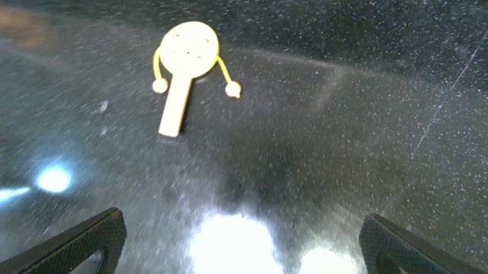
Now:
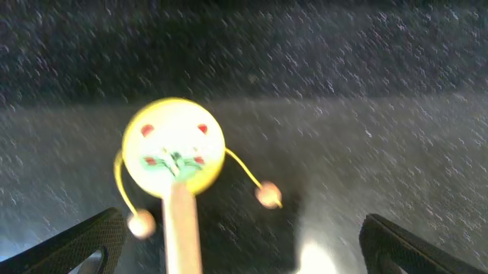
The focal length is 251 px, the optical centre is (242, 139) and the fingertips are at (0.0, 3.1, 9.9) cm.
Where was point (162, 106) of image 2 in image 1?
[188, 23]
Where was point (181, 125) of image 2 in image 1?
[196, 37]
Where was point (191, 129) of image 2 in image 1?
[200, 39]
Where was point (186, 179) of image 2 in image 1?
[190, 66]
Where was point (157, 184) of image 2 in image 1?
[174, 65]
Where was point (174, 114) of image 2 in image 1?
[193, 29]
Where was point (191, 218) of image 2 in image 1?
[186, 89]
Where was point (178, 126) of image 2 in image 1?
[194, 37]
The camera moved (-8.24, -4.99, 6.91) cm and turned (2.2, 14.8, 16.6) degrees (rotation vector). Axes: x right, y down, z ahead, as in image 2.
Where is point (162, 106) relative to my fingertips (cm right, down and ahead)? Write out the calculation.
Match in image 1: (188, 23)
Lens distortion: small
With the camera's turn undone = (188, 23) rotated by (-2.2, -14.8, -16.6) degrees = (83, 54)
Disparity in x = 83 - 162 = -79 px
Pixels from centre = 83 - 242 = -159 px
Depth = (focal length * move right - pixels from centre * move ahead) / disparity = (251 * (-8.24) - (-159) * 6.91) / (-79) = (-2068.24 - (-1098.69)) / (-79) = -969.55 / (-79) = 12.3 cm
Right of the camera = (x - centre x) * depth / focal length = (162 - 242) * 12.3 / 251 = -3.9 cm
Down from the camera = (y - centre y) * depth / focal length = (106 - 139) * 12.3 / 251 = -1.6 cm
From the fingertips = (right, down, depth) - fingertips = (-3.9, -1.6, 12.3) - (0.0, 3.1, 9.9) = (-3.9, -4.7, 2.4) cm
Is that point where the fingertips would close? no
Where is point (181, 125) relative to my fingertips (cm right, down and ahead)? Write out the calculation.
Match in image 1: (196, 37)
Lens distortion: small
With the camera's turn undone = (196, 37) rotated by (-2.2, -14.8, -16.6) degrees = (97, 67)
Disparity in x = 97 - 181 = -84 px
Pixels from centre = 97 - 242 = -145 px
Depth = (focal length * move right - pixels from centre * move ahead) / disparity = (251 * (-8.24) - (-145) * 6.91) / (-84) = (-2068.24 - (-1001.95)) / (-84) = -1066.29 / (-84) = 12.7 cm
Right of the camera = (x - centre x) * depth / focal length = (181 - 242) * 12.7 / 251 = -3.1 cm
Down from the camera = (y - centre y) * depth / focal length = (125 - 139) * 12.7 / 251 = -0.7 cm
From the fingertips = (right, down, depth) - fingertips = (-3.1, -0.7, 12.7) - (0.0, 3.1, 9.9) = (-3.1, -3.8, 2.8) cm
Is that point where the fingertips would close? no
